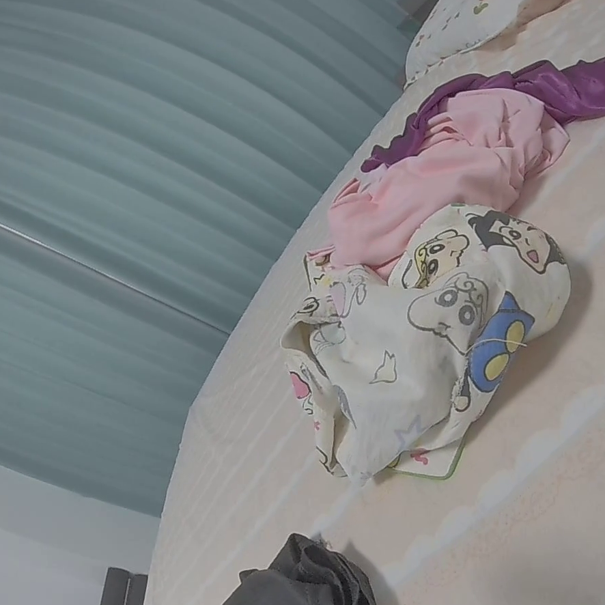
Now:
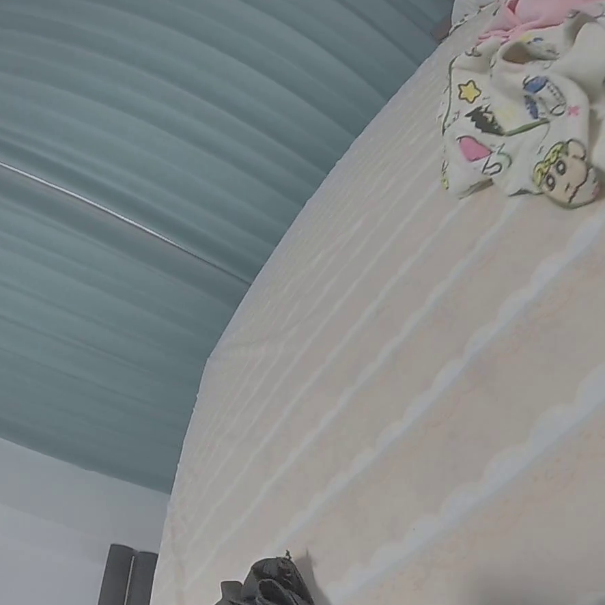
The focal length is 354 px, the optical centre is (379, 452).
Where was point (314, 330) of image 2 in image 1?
[235, 462]
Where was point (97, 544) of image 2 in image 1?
[95, 567]
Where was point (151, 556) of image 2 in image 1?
[143, 579]
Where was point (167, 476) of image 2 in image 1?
[160, 503]
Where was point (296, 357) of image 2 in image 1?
[225, 481]
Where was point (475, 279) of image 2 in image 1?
[294, 502]
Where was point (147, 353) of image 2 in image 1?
[137, 394]
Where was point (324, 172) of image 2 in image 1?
[293, 227]
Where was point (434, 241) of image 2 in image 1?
[292, 435]
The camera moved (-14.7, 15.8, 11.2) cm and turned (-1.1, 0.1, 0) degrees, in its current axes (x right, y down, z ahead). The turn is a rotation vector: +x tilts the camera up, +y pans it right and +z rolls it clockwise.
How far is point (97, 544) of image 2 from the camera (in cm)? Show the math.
In image 1: (95, 567)
Lens distortion: too large to triangulate
Estimated depth ≈ 180.0 cm
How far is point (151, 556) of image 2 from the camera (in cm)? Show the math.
In image 1: (143, 579)
Lens distortion: too large to triangulate
Estimated depth ≈ 196.1 cm
